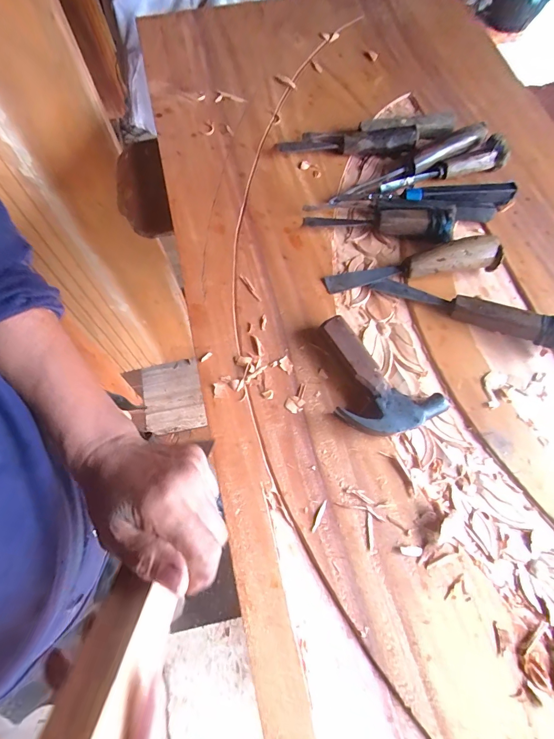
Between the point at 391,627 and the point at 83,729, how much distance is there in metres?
0.252

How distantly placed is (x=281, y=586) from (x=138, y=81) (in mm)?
1048

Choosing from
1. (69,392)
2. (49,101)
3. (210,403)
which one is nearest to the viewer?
(69,392)

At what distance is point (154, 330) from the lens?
1.161 metres

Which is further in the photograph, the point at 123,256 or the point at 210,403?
the point at 123,256

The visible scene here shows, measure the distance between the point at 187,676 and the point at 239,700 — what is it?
0.538 ft

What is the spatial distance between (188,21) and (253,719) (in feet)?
5.353

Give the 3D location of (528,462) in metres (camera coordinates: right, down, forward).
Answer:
(0.260, 0.096, 0.372)

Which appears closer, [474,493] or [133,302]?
[474,493]

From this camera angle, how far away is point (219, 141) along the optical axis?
53.0cm

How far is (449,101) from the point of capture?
1.904 feet

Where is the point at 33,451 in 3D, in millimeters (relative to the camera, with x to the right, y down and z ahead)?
(-191, 64, 282)

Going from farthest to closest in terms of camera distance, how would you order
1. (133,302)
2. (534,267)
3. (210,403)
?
(133,302) > (534,267) > (210,403)

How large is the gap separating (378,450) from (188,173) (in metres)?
0.456

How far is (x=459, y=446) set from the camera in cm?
38.2

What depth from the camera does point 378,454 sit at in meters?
0.375

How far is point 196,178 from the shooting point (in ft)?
1.691

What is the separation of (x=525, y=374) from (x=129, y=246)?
85.9cm

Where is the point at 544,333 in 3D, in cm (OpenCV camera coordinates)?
(28.7, -3.9, 38.7)

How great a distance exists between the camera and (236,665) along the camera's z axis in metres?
1.059

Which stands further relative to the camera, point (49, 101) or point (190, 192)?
point (49, 101)

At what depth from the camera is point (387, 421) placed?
36.3cm

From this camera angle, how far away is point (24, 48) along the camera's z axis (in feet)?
1.789
